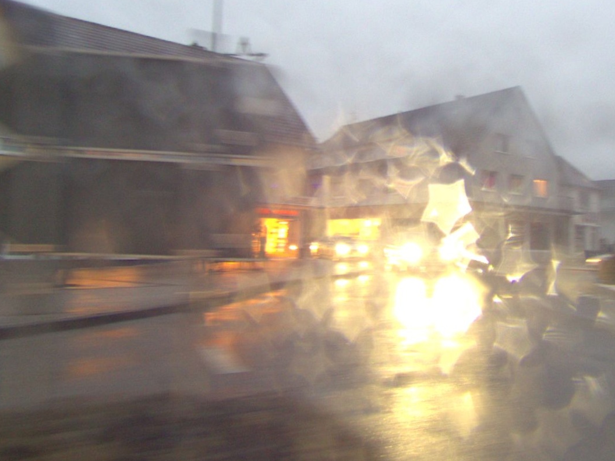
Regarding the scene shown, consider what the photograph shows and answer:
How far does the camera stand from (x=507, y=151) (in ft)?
134

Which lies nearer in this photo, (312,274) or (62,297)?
(62,297)

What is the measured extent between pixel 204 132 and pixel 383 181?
44290 mm

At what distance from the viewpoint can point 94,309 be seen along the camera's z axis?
9.14 meters

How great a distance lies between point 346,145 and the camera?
50.6 m

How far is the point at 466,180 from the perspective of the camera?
39.0 meters

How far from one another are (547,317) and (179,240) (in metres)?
7.65

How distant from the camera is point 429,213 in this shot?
39417mm

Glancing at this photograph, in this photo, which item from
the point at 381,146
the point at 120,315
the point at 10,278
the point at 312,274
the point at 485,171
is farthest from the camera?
the point at 381,146

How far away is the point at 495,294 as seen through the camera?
1161 cm

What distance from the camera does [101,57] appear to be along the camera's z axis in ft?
9.10

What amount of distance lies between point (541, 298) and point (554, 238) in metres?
40.2

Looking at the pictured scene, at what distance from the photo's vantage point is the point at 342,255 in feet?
111

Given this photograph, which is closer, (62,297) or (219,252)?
(219,252)

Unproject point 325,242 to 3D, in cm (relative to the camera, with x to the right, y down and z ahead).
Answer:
(117, 68, 3528)

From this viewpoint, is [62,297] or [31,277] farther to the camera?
[62,297]

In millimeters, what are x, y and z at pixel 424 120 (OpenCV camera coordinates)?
(9220, -8294, 44173)

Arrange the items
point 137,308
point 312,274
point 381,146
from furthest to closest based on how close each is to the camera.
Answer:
point 381,146
point 312,274
point 137,308

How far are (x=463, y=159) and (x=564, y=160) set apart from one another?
1551cm

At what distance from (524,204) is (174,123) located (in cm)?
4114

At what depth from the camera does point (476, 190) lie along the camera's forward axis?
129ft

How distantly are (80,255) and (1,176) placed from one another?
1.64ft

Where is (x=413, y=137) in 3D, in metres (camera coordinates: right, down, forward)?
(8.27, -6.99, 43.77)
